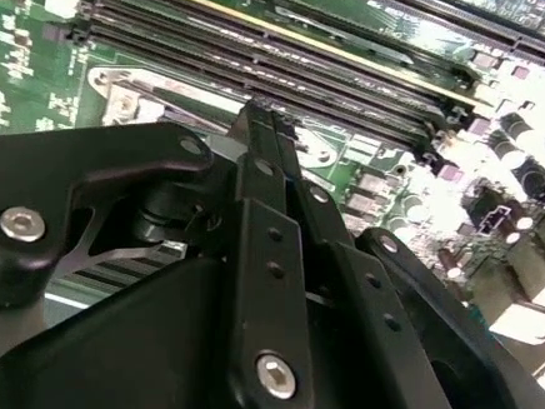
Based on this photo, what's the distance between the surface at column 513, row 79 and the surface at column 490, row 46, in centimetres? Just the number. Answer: 2.1
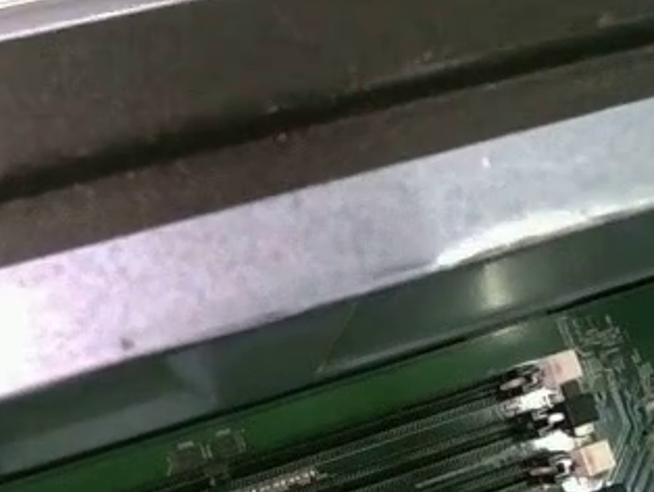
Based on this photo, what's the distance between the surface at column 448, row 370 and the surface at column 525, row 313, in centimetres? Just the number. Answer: 2.3
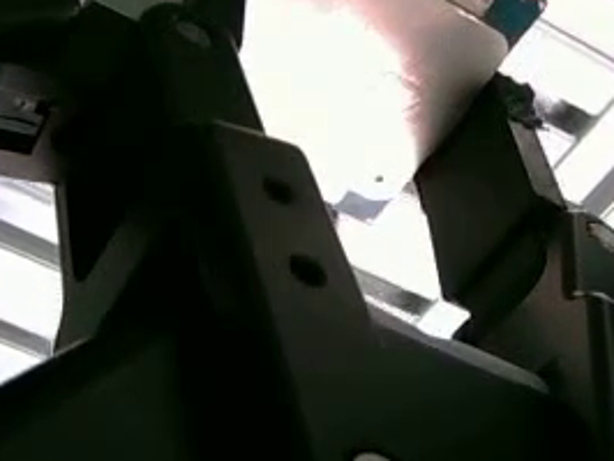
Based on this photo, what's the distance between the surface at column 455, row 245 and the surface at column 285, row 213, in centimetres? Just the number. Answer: 6.1
